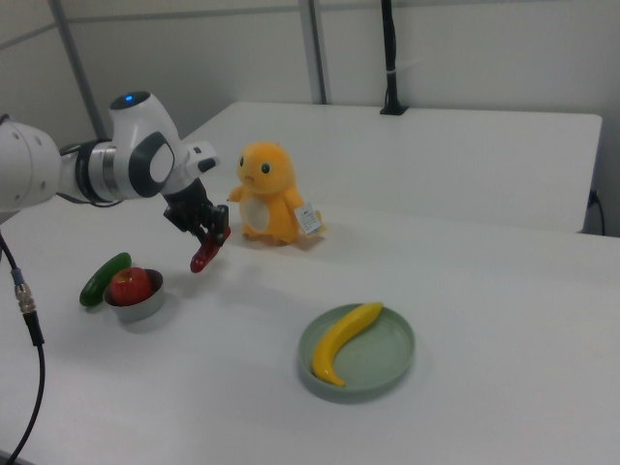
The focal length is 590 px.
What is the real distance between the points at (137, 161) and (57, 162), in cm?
18.0
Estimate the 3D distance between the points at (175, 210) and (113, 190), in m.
0.181
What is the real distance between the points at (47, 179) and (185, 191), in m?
0.358
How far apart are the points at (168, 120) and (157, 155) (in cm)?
8.5
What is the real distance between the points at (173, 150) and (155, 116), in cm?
7.2
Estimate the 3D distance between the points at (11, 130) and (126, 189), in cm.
24.8
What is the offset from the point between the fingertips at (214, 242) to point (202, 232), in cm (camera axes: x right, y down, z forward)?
-2.3, -2.2, -0.5
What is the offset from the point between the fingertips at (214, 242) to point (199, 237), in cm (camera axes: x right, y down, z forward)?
-2.9, -1.0, -1.7
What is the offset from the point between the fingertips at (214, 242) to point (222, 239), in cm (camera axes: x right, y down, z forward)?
2.0, -0.6, -2.9
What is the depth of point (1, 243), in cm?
60.1
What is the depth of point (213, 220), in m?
1.154
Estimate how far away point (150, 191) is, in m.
0.938
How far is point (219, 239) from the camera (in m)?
1.180
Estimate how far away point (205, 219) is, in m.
1.136
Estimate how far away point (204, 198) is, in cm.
110.5
